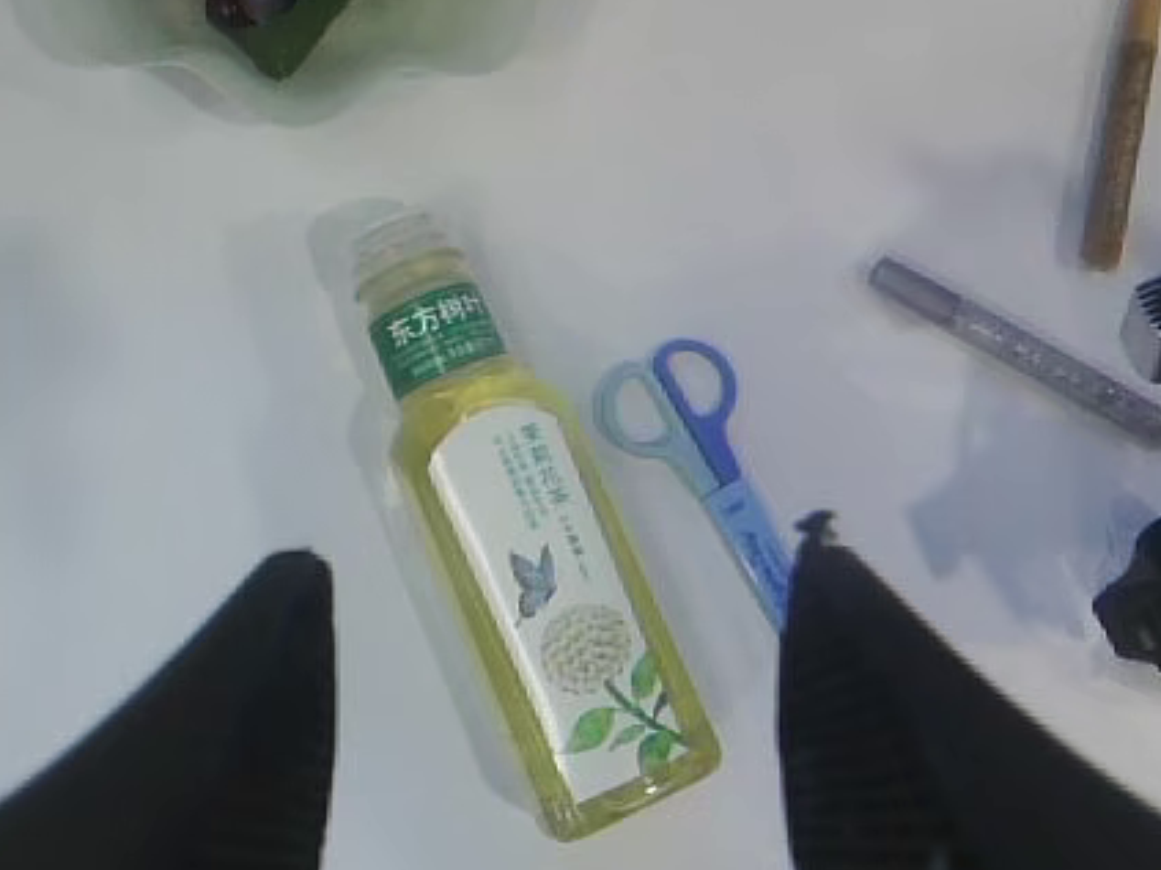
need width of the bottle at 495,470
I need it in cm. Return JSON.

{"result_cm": 5.7}

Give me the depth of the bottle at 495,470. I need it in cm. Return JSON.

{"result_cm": 42.0}

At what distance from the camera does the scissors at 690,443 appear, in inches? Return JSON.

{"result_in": 19.2}

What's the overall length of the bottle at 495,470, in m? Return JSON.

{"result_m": 0.201}

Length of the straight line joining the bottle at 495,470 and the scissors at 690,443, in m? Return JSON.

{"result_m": 0.096}

